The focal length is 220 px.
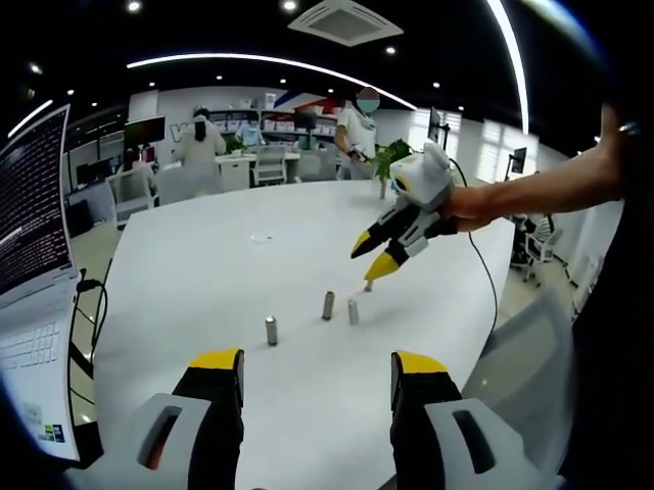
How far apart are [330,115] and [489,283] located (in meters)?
6.068

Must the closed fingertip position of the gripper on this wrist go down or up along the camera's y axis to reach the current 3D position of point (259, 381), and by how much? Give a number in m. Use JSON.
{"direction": "down", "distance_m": 0.110}

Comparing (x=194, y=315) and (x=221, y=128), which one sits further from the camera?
(x=221, y=128)

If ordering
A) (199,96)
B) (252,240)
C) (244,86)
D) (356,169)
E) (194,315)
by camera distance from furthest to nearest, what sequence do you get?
(244,86) > (199,96) > (356,169) > (252,240) > (194,315)

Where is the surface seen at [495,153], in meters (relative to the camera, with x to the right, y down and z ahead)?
(4.246, -2.504, 3.596)

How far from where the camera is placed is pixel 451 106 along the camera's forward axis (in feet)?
13.219

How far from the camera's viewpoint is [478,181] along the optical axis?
4.151 metres

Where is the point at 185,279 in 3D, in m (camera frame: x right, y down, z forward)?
(-0.301, 0.053, 0.407)

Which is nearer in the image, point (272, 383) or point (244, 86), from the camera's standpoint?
point (272, 383)

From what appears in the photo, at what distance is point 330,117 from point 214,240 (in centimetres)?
592.3

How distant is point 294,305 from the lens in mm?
383

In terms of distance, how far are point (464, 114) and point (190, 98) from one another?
7.026 metres

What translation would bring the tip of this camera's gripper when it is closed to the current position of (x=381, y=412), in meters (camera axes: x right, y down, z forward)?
(0.072, 0.144, 0.100)

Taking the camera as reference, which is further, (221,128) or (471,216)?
(221,128)

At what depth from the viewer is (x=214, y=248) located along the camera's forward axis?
1.744 ft

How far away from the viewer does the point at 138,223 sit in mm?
647

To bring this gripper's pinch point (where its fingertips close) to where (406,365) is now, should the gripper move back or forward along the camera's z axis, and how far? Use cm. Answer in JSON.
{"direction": "back", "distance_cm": 3.0}

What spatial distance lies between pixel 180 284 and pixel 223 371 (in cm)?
41.1

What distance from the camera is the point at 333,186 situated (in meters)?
1.287

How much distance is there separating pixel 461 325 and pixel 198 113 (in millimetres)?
2817

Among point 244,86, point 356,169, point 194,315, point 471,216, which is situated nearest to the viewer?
point 471,216

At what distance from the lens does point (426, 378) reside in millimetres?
74

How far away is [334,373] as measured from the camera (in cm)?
27.0

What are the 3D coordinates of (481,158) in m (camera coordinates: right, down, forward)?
(3.991, -2.421, 3.920)

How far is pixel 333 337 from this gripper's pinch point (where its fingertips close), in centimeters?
22.5

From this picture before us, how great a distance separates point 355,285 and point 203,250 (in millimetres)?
397

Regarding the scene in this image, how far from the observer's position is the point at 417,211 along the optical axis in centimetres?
28.8
